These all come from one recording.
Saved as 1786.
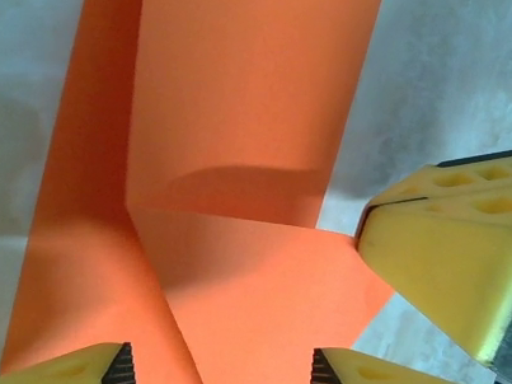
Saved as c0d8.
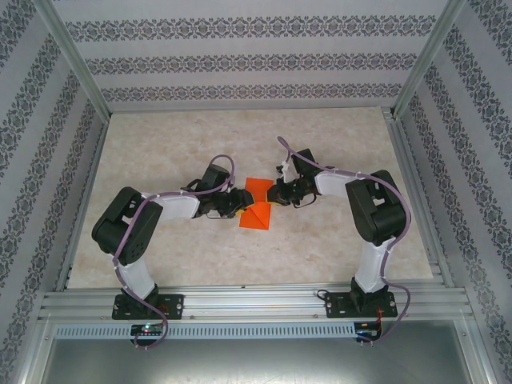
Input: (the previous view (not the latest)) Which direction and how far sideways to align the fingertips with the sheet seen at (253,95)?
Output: Just about 0.3 inches right.
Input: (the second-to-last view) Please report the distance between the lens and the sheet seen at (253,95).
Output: About 4.9 inches from the camera.
